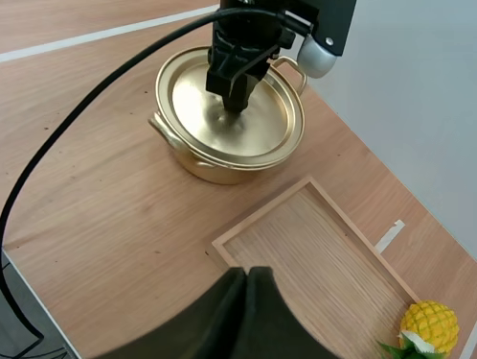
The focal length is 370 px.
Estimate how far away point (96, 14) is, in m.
0.495
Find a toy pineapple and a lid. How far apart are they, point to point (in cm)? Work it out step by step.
Toy pineapple: at (428, 325), depth ~ 37.7 cm
Lid: at (256, 138), depth ~ 40.4 cm
Offset in the image plane ~ 26.3 cm
Depth offset = 40.4 - 37.7 = 2.7 cm
Total distance = sqrt(offset in the image plane**2 + depth offset**2) = sqrt(26.3**2 + 2.7**2) = 26.4 cm
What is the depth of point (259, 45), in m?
0.318
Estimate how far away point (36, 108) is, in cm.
39.5
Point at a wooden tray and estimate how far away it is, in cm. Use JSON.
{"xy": [343, 292], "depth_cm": 42.0}
